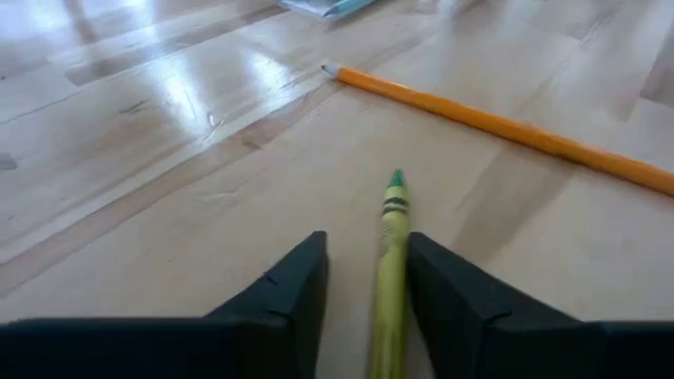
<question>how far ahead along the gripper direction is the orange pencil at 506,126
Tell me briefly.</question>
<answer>4.9 centimetres ahead.</answer>
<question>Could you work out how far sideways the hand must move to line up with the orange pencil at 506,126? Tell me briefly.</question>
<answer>From here, 6.1 centimetres right.</answer>
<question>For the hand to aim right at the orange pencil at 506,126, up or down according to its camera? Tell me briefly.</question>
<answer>Up in the wrist-cam view.</answer>
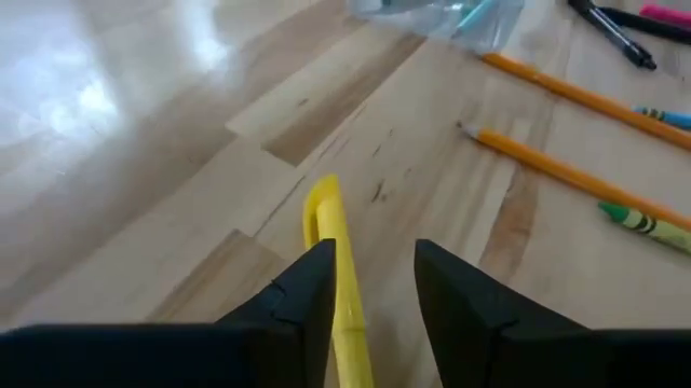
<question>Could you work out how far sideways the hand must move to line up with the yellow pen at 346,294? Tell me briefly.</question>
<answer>From here, 1.1 centimetres left.</answer>
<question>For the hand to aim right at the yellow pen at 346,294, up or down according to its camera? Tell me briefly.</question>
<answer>Down in the wrist-cam view.</answer>
